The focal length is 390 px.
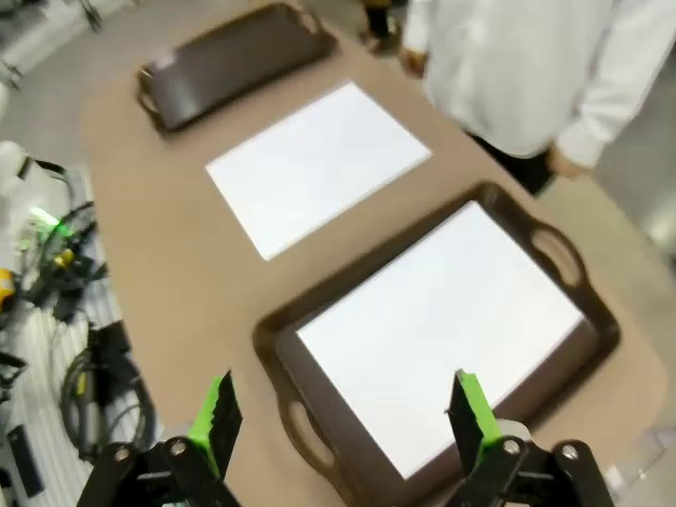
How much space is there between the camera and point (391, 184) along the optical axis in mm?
553

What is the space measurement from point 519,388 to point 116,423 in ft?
2.12

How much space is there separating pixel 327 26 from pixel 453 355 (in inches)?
27.59

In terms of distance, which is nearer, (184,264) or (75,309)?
(184,264)

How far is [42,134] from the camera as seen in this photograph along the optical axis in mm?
2268

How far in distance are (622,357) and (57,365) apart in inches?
38.47

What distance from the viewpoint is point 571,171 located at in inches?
24.61

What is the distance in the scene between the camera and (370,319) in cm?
46.0

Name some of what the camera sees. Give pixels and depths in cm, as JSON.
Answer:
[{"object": "tray", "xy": [444, 318], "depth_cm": 44.9}]

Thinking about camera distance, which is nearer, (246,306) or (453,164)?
(246,306)

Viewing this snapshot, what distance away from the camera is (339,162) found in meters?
0.58

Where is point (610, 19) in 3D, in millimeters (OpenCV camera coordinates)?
(414, -362, 411)

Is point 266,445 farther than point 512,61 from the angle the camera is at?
No

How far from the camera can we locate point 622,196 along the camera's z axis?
1431 millimetres

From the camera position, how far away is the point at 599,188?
57.45 inches

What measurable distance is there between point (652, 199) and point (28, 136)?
162.40 inches

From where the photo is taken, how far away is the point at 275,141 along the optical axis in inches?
24.27

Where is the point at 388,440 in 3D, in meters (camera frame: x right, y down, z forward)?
(0.055, 0.205, 0.392)
